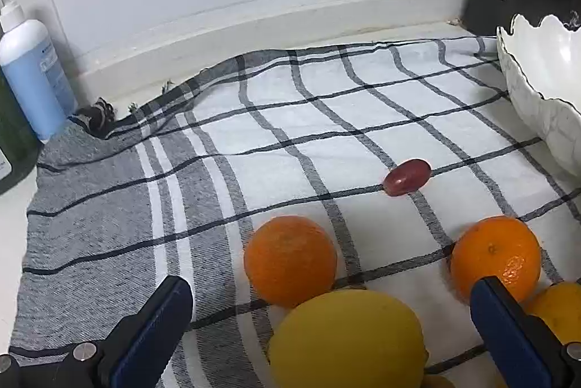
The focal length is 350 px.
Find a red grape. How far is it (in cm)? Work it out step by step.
Pixel: (407, 177)
Opposite edges: (383, 190), (430, 166)
Apparent size = √((430 − 383)² + (190 − 166)²) = 53 px
Real size ≈ 3.5 cm
Distance = focal length × real size ÷ apparent size = 350 × 3.5 ÷ 53 = 23.1 cm
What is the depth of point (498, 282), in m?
0.097
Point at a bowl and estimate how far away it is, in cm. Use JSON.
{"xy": [561, 114], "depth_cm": 17.6}
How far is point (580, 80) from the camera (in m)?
0.306
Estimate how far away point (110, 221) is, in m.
0.213
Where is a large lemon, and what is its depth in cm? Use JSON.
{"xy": [347, 354], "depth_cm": 10.8}
